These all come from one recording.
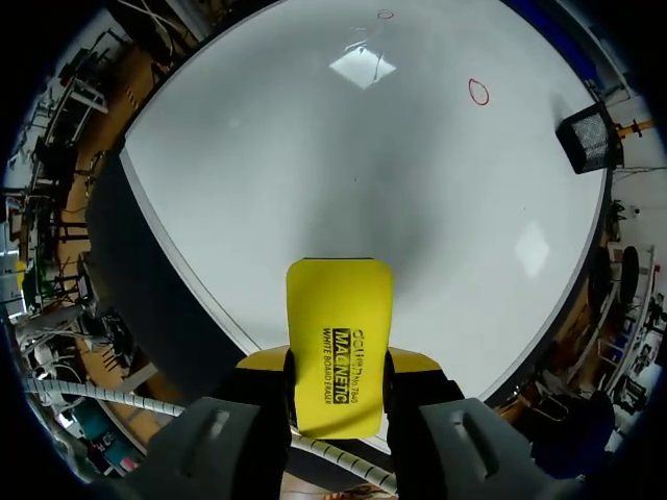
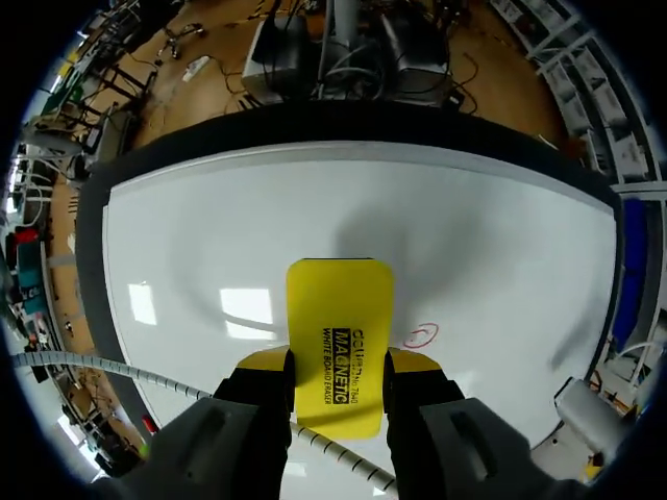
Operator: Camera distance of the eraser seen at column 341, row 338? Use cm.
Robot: 9.5
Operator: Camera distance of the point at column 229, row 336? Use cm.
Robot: 17.0
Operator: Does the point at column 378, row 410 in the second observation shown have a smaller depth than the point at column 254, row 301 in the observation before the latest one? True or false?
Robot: true
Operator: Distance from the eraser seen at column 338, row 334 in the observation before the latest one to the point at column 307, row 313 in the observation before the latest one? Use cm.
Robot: 1.7
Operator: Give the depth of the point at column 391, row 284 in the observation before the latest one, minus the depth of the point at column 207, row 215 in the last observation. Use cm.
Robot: -6.1
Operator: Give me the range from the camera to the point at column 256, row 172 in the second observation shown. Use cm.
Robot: 15.8
